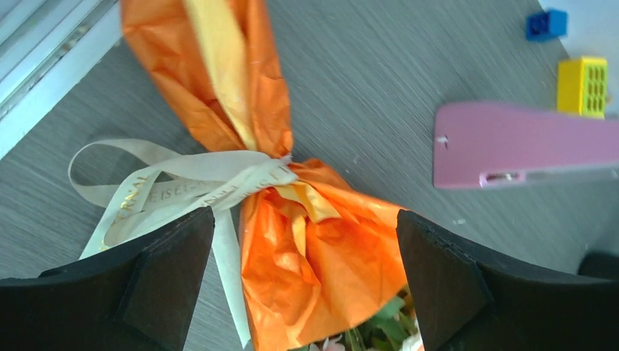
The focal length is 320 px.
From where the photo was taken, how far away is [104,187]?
0.269 metres

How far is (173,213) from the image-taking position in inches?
10.80

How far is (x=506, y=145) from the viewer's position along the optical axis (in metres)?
0.330

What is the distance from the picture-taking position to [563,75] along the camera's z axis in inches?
18.93

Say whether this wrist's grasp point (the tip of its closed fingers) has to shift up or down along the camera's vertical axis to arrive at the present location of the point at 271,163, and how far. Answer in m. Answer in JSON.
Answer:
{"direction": "up", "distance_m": 0.028}

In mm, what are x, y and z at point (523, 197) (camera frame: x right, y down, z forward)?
(329, 32, 481)

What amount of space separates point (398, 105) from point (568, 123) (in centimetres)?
16.5

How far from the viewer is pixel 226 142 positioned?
0.271 m

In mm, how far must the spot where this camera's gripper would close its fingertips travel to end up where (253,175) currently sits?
98

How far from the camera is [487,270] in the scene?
0.076 meters

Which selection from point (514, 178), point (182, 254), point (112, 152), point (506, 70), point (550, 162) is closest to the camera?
point (182, 254)

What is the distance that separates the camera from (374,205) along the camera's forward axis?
268 mm

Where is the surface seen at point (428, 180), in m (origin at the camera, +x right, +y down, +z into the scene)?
(0.154, 0.005, 0.405)

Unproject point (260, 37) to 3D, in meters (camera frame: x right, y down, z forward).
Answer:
(-0.039, -0.110, 0.250)

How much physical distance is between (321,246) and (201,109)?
0.507ft

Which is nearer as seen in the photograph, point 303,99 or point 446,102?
point 303,99

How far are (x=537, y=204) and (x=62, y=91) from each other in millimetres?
624

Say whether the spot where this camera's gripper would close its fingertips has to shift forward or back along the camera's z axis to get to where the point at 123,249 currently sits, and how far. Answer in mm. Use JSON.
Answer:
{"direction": "back", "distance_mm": 56}

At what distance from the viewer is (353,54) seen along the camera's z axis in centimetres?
35.0

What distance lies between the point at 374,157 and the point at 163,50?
24.1 centimetres

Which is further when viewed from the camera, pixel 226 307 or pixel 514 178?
pixel 514 178

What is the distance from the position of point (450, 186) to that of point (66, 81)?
40.4cm

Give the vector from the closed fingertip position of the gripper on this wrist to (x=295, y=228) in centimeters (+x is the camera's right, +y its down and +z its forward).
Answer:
(-0.8, 2.6, 12.0)

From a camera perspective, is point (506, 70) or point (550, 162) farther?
point (506, 70)

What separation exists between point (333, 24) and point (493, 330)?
332 millimetres

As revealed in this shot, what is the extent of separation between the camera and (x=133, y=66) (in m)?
0.270

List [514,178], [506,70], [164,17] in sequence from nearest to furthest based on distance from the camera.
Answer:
[164,17]
[514,178]
[506,70]
